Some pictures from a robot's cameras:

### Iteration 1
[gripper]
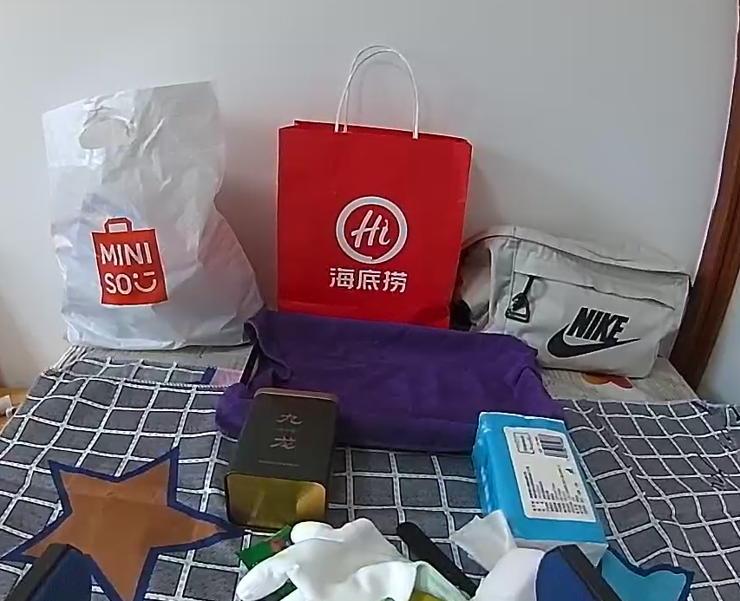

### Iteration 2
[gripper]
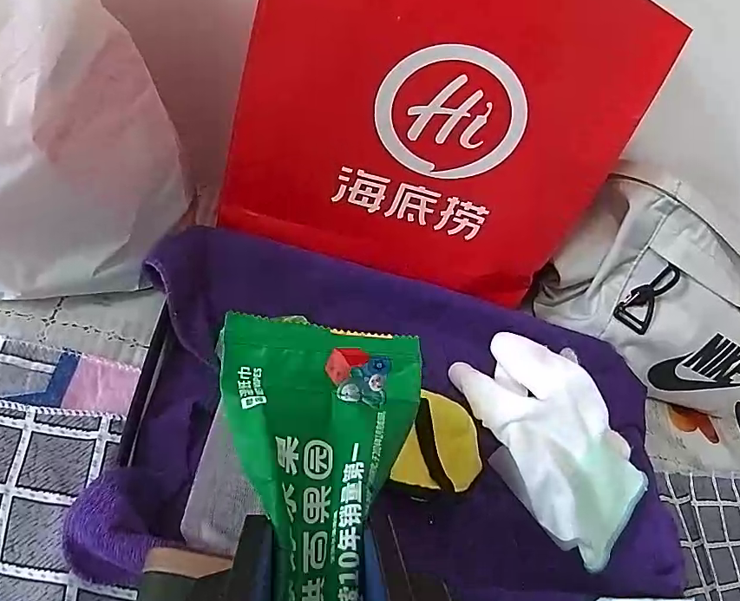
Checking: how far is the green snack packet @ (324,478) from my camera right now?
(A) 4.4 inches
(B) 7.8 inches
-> A
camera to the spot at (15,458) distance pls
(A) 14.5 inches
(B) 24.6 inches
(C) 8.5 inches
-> C
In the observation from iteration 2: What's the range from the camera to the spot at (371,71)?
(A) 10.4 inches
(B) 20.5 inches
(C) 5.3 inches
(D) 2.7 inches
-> A
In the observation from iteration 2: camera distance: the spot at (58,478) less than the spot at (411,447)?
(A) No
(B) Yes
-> B
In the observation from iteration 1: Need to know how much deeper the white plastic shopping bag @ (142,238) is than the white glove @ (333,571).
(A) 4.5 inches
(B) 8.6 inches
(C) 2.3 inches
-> B
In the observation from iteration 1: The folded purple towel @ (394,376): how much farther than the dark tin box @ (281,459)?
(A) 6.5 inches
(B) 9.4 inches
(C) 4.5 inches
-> B
